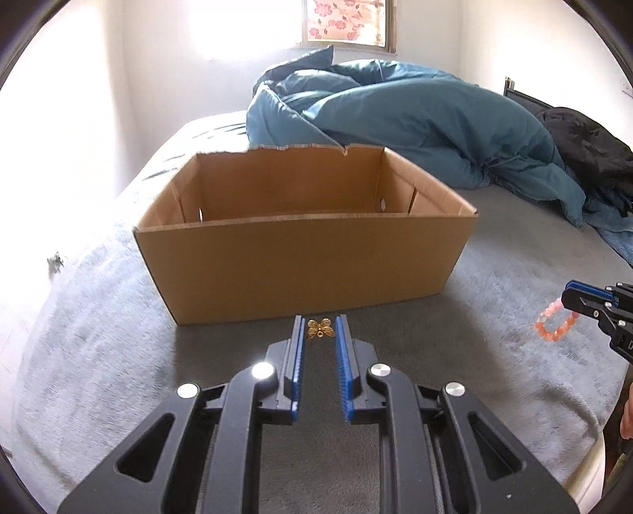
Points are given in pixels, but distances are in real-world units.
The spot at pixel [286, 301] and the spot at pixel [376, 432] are 134 mm apart.
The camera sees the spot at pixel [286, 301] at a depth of 210 mm.
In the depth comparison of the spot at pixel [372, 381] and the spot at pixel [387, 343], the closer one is the spot at pixel [372, 381].
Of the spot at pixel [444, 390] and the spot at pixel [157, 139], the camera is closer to the spot at pixel [444, 390].
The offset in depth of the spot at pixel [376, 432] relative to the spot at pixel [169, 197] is -53 mm.
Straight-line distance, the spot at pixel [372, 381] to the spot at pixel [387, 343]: 150 mm.
